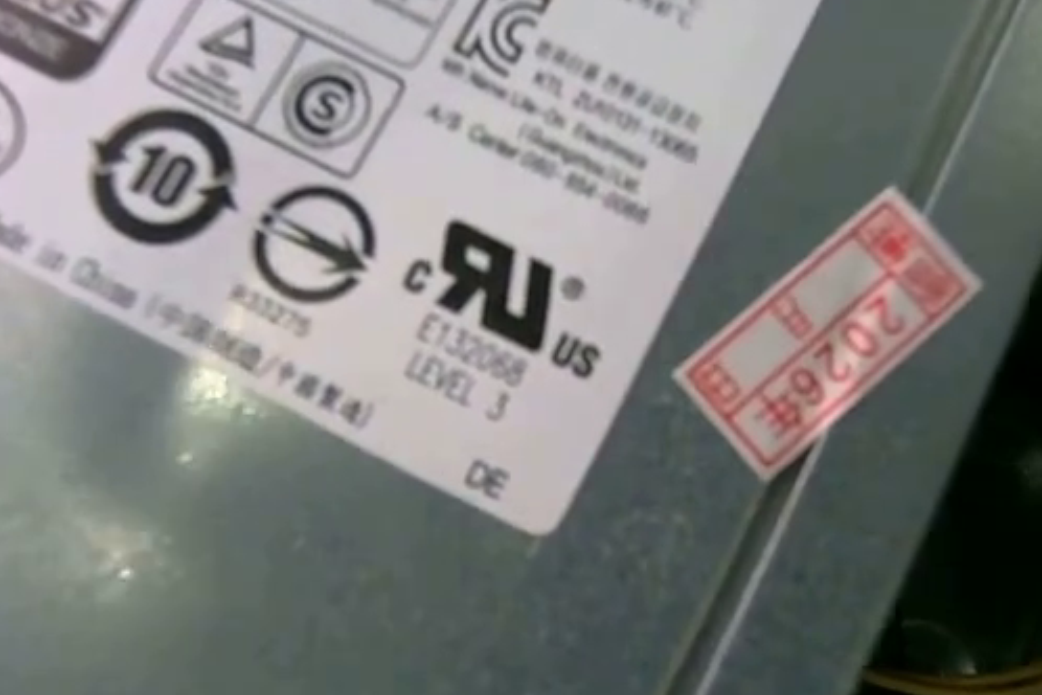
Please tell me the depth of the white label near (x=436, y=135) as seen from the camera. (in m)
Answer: 0.042 m
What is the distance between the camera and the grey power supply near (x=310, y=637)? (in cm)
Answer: 3.8 cm
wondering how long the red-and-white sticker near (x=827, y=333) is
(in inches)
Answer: 0.6 in
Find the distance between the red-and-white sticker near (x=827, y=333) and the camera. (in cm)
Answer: 4.1 cm
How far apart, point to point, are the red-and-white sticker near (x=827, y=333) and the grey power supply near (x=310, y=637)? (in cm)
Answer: 2.9 cm
